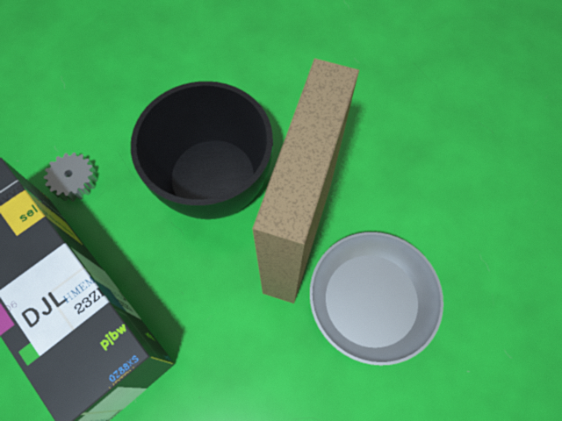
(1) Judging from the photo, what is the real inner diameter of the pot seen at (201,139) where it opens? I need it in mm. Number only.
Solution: 107
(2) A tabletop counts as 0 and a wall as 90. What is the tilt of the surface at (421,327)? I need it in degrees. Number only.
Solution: 47
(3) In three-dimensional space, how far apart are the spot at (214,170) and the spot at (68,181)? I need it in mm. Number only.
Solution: 133
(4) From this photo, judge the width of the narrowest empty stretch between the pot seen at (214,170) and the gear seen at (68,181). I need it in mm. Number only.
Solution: 58
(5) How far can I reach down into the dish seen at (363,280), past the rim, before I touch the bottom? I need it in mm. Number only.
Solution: 20
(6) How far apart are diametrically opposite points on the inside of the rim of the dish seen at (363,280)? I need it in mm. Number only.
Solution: 105
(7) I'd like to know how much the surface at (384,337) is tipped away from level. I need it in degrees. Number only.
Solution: 0
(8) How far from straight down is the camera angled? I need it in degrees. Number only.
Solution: 22
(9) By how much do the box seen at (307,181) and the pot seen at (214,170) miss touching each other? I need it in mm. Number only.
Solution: 23
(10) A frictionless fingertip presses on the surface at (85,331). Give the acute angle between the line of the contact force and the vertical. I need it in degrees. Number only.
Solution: 0
